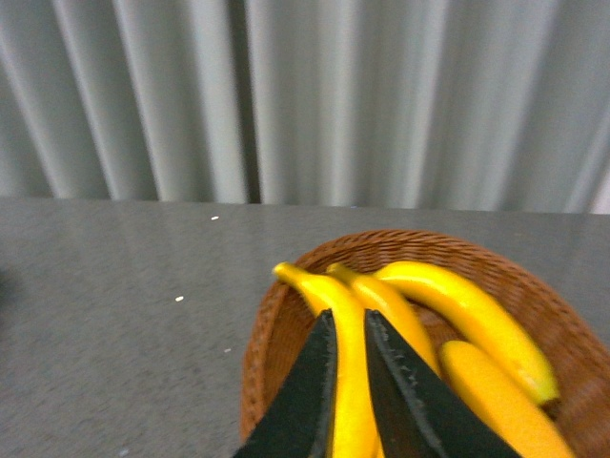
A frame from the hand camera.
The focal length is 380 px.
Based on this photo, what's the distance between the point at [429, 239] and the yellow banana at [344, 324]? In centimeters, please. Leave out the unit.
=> 15.4
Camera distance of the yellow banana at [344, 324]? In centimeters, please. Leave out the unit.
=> 29.7
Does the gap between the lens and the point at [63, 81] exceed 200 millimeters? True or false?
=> True
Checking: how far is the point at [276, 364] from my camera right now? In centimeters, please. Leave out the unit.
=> 28.5
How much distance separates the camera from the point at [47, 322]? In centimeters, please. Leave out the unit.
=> 38.8
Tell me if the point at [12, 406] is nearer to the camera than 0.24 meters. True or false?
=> False
